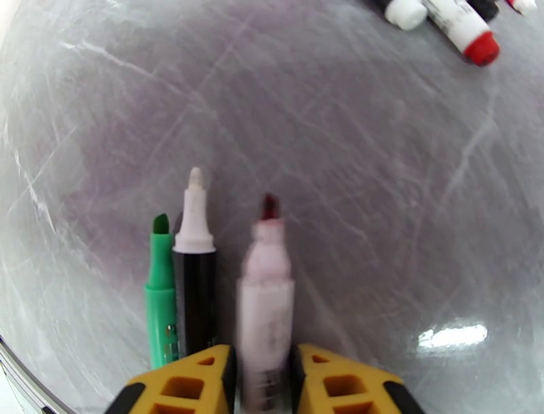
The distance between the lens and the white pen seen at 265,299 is 8 cm.
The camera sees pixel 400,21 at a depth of 7 cm.
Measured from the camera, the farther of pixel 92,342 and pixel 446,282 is pixel 92,342.
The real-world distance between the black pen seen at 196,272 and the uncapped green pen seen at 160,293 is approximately 2 cm.
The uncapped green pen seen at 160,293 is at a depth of 9 cm.
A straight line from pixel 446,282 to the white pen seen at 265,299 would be 6 cm long.
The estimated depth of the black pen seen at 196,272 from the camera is 9 cm.
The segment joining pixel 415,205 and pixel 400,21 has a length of 6 cm.
